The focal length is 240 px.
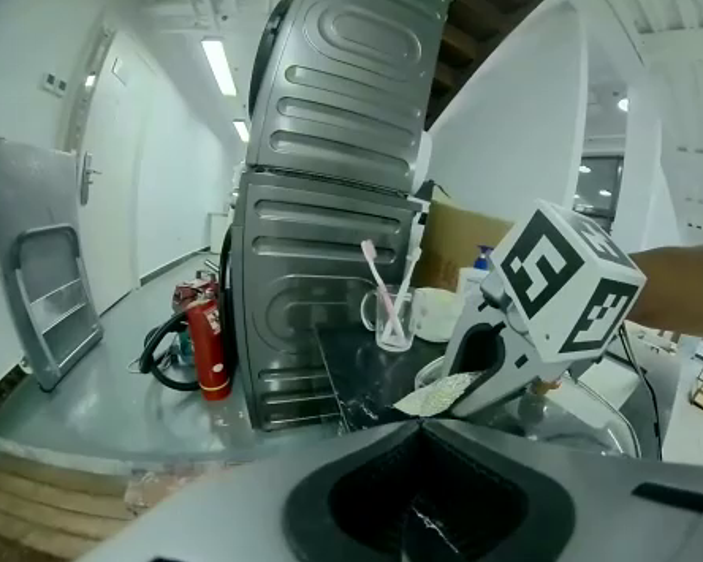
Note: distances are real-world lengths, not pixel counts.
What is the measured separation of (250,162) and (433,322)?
0.580m

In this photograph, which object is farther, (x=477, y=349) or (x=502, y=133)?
(x=502, y=133)

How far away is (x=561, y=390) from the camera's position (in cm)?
25.8

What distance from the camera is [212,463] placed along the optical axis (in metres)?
0.667

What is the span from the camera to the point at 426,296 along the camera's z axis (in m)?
0.431

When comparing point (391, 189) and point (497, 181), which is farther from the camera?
point (497, 181)

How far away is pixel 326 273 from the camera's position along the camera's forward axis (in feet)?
2.349

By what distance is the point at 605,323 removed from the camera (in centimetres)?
9.4

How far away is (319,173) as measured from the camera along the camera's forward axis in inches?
24.98

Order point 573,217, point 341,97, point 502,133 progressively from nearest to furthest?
point 573,217 → point 341,97 → point 502,133

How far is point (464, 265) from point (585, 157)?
5958 mm

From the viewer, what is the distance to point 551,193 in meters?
0.930

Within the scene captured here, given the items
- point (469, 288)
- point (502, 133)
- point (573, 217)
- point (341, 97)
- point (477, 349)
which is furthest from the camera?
point (502, 133)

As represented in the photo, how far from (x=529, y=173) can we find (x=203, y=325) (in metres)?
1.740

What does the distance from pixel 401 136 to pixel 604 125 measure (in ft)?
17.809

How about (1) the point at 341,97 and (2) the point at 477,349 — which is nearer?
(2) the point at 477,349

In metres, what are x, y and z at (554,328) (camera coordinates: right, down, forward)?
(0.117, 0.026, 0.105)

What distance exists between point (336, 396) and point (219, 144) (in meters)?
4.335

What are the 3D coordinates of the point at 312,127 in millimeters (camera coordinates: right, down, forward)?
(-116, -403, 597)

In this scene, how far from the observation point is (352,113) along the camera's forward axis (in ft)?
1.998

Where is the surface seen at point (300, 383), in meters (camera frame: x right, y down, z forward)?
(-0.188, 0.348, 0.794)

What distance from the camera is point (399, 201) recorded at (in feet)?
2.350

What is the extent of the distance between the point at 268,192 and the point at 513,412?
69.3 cm
